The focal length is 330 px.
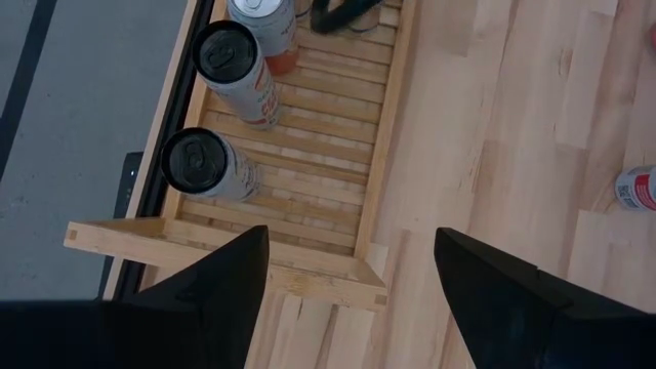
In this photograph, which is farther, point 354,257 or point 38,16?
point 38,16

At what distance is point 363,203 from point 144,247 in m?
0.25

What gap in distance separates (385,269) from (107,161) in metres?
1.20

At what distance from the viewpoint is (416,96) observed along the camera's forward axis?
436 millimetres

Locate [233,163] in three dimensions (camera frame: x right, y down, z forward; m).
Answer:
(-0.082, -0.020, 0.280)

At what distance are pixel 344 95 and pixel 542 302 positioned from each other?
0.40m

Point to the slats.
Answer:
(308,174)

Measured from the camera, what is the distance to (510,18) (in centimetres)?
44.7

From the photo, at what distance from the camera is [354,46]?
0.44 m

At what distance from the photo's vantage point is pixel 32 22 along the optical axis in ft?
4.15

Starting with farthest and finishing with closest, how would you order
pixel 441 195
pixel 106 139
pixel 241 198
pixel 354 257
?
pixel 106 139 > pixel 441 195 > pixel 354 257 > pixel 241 198

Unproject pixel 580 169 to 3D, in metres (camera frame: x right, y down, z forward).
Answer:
(0.330, -0.024, 0.432)

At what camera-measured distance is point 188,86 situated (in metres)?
0.42

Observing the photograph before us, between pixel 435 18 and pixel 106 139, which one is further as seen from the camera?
pixel 106 139

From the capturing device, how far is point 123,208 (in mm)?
1192

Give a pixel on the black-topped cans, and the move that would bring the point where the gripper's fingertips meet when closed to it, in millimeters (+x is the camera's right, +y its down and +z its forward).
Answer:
(194,164), offset (-120, -38, 158)

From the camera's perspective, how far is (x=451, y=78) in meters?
0.44

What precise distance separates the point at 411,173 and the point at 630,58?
1.119 ft

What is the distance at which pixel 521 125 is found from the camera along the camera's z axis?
43.6 centimetres
